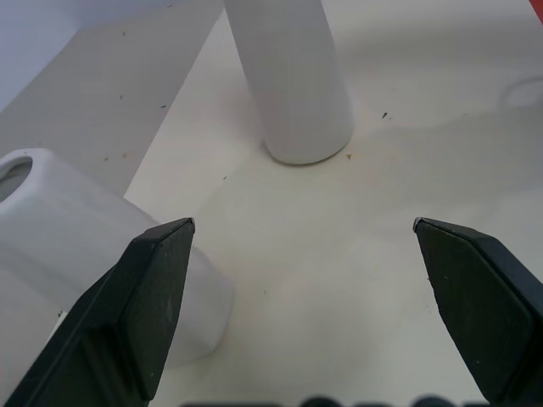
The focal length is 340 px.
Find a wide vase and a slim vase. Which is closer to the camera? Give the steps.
Wide vase: pixel (293, 85), depth ≈ 22.9 cm
Slim vase: pixel (85, 254), depth ≈ 13.9 cm
Comparison: 13.9 < 22.9
Closer: slim vase
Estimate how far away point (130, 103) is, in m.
0.463
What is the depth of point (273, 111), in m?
0.249
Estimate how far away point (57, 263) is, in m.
0.136
